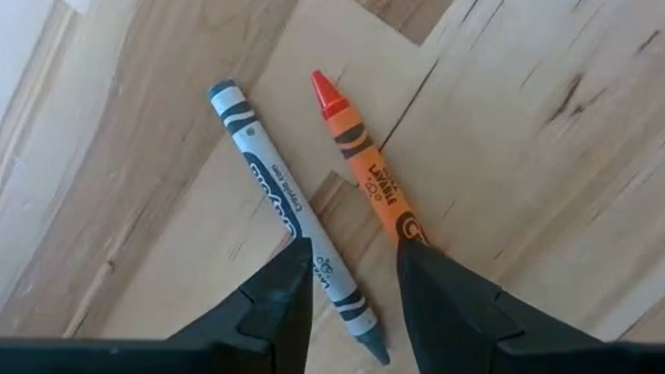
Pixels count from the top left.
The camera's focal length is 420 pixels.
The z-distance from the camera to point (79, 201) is thirteen centimetres.
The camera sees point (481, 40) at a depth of ten centimetres.
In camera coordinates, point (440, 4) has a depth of ten centimetres.
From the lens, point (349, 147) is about eleven centimetres away.
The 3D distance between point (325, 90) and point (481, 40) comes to four centimetres.
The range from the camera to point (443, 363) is eight centimetres.
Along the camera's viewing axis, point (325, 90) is eleven centimetres out.
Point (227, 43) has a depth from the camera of twelve centimetres.
